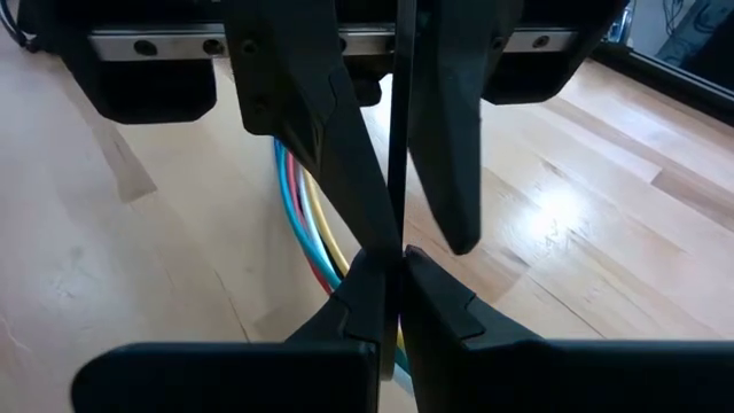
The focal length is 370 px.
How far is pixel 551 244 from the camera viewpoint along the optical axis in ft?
0.70

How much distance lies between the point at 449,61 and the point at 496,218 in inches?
5.77

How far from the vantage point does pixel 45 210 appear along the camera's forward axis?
201mm

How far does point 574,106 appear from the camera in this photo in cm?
32.8

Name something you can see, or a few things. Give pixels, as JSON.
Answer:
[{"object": "ziptie", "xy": [397, 137]}]

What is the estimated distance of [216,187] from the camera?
8.78 inches

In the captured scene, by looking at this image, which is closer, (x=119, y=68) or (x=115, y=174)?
(x=119, y=68)

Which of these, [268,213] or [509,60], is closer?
[509,60]

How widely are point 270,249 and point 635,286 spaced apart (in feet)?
0.66

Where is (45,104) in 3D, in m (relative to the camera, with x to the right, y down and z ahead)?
(-0.225, -0.071, 0.255)

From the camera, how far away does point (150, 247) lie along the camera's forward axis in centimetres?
19.3

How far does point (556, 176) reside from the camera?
259 millimetres

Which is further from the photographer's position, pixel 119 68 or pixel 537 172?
pixel 537 172

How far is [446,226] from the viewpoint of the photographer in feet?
0.33

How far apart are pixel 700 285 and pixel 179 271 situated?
0.28 metres

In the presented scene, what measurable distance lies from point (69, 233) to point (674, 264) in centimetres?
34.0

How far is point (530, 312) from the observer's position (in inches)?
7.15

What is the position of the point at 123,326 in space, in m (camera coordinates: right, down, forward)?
(-0.111, 0.054, 0.166)
